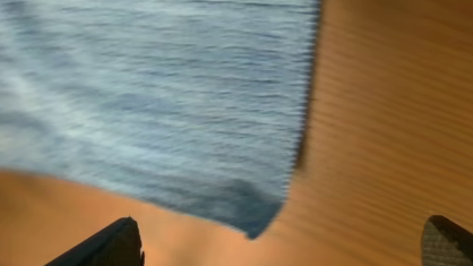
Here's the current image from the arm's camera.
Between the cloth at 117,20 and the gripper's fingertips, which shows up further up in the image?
In the image, the cloth at 117,20 appears further up.

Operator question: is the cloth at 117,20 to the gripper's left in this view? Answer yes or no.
Yes

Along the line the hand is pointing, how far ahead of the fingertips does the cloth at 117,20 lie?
Estimated 101 millimetres.

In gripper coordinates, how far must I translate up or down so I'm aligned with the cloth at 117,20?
It's 38 millimetres up in the gripper's frame.

